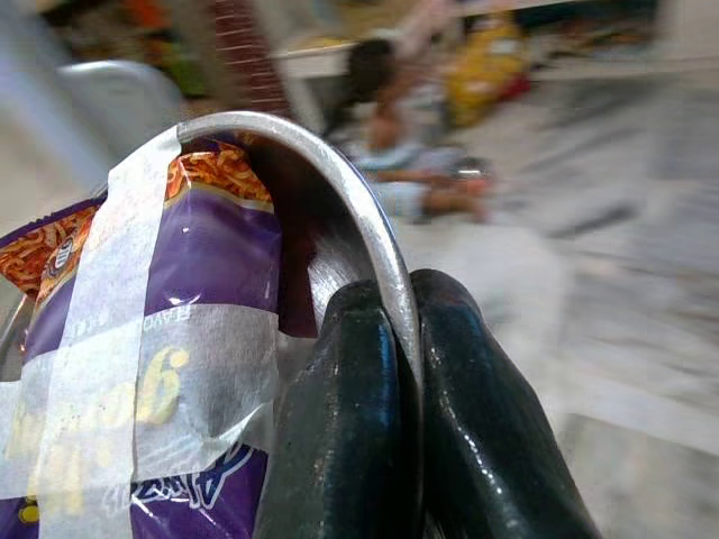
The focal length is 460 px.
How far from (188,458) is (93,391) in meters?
0.04

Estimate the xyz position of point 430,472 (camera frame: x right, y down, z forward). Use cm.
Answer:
(0.9, 2.9, 6.2)

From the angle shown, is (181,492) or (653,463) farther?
(653,463)

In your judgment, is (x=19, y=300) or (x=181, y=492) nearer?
(x=181, y=492)

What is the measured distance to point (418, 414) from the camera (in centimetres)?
6.6

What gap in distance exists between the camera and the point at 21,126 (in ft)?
1.68

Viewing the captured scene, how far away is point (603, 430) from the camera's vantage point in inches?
32.24

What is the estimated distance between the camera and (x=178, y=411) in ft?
0.29

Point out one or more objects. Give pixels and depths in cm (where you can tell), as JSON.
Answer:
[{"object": "metal bowl", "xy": [336, 212]}, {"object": "purple snack packet", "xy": [201, 337], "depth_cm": 9.6}]

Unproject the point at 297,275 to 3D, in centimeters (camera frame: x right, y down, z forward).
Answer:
(-1.8, 0.3, 12.9)

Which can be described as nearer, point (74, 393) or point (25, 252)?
point (74, 393)

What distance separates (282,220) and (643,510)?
91.6 cm

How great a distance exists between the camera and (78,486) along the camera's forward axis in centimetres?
9.6

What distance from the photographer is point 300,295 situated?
0.13m

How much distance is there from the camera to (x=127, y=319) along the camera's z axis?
4.19 inches

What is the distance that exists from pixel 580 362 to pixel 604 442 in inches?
5.99

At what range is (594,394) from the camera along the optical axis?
85.1 cm
